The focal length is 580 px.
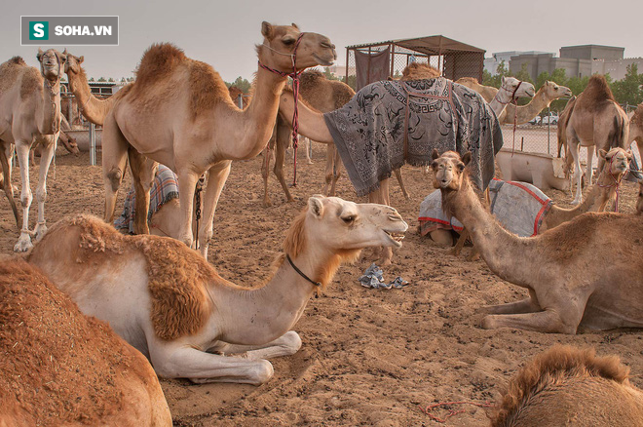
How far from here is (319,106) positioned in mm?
10617

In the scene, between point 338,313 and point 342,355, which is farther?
point 338,313

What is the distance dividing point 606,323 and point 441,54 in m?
14.2

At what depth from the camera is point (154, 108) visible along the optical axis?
18.4 feet

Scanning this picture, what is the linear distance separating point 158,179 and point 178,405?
4417 millimetres

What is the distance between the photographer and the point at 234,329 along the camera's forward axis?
3.43 metres

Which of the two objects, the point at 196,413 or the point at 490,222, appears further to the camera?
the point at 490,222

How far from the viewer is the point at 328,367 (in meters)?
3.70

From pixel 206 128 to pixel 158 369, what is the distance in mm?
2605

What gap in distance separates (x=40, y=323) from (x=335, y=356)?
2094mm

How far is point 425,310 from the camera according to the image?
488 centimetres

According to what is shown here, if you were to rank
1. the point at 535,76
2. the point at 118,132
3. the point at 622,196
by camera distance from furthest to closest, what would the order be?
1. the point at 535,76
2. the point at 622,196
3. the point at 118,132

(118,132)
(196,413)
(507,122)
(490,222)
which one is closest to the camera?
(196,413)

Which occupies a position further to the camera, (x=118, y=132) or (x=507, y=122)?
(x=507, y=122)

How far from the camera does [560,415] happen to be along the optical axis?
1.79m

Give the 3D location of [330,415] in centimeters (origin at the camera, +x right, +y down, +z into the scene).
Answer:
(5, 106, 305)

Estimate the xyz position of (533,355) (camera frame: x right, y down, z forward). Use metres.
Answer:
(1.42, 0.95, 3.91)

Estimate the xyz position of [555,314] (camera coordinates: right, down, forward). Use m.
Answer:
(1.71, 0.74, 4.26)

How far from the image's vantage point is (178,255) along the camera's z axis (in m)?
3.45

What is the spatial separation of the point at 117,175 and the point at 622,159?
5133mm

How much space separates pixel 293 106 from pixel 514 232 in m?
3.00

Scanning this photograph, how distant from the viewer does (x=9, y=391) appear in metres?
1.92

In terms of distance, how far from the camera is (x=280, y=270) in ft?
11.5
